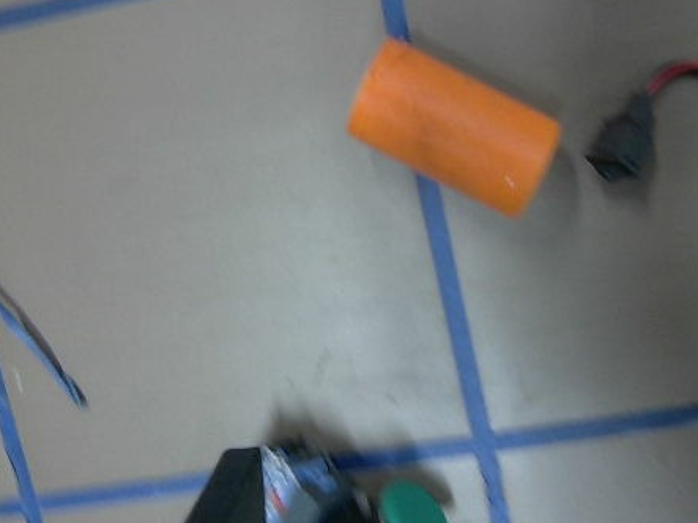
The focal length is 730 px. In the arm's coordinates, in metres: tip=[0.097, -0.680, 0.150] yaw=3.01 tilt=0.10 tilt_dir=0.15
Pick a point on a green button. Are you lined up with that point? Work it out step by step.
Green button: at (413, 517)
Going straight down, the gripper lands at: (487, 276)
Gap right in the picture ≈ -0.034 m
Gap up in the picture ≈ -0.112 m
Picture right, in the arm's axes = (cos(yaw), sin(yaw)) = (cos(3.01), sin(3.01)) = (-0.991, 0.131)
Picture up, in the arm's axes = (-sin(yaw), cos(yaw)) = (-0.131, -0.991)
Move = gap right × picture right + gap up × picture up = -0.034 × (-0.991, 0.131) + (-0.112) × (-0.131, -0.991) = (0.048, 0.107) m
New position = tip + move = (0.097, -0.680) + (0.048, 0.107) = (0.145, -0.573) m
Length of the move = √(0.048² + 0.107²) = 0.117 m
Lined up (within 0.02 m)? 0.117 ≥ 0.02, so no
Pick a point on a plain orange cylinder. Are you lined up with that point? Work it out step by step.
Plain orange cylinder: at (438, 120)
Going straight down, the gripper lands at: (487, 276)
Gap right in the picture ≈ -0.020 m
Gap up in the picture ≈ 0.071 m
Picture right, in the arm's axes = (cos(yaw), sin(yaw)) = (cos(3.01), sin(3.01)) = (-0.991, 0.131)
Picture up, in the arm's axes = (-sin(yaw), cos(yaw)) = (-0.131, -0.991)
Move = gap right × picture right + gap up × picture up = -0.020 × (-0.991, 0.131) + 0.071 × (-0.131, -0.991) = (0.011, -0.073) m
New position = tip + move = (0.097, -0.680) + (0.011, -0.073) = (0.108, -0.753) m
Length of the move = √(0.011² + (-0.073)²) = 0.074 m
Lined up (within 0.02 m)? 0.074 ≥ 0.02, so no
